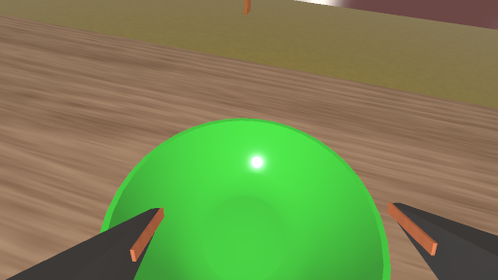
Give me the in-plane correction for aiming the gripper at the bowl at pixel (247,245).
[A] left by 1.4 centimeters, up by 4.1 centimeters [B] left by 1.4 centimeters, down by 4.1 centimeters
B
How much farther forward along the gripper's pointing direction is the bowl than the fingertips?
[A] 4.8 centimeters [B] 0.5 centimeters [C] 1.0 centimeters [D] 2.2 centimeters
D
